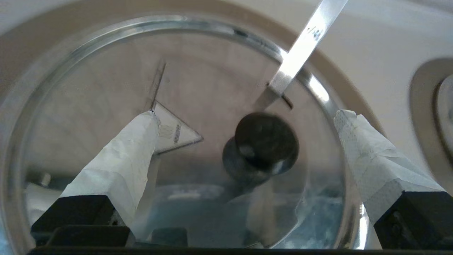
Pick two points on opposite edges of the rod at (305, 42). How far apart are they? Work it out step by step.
Real size ≈ 1.6 cm
Endpoints: (298, 37), (315, 48)
Size in the image = sqrt((315 - 298)^2 + (48 - 37)^2) = 20 px
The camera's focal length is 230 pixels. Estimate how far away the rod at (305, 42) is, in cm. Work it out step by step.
Distance from the camera = focal length * real size / size in the image = 230 * 1.6 / 20 = 18.4 cm
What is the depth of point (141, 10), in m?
0.203
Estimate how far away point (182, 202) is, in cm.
14.3
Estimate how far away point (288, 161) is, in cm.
14.3
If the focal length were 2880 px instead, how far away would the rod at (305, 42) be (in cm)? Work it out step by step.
Distance from the camera = focal length * real size / size in the image = 2880 * 1.6 / 20 = 230.4 cm
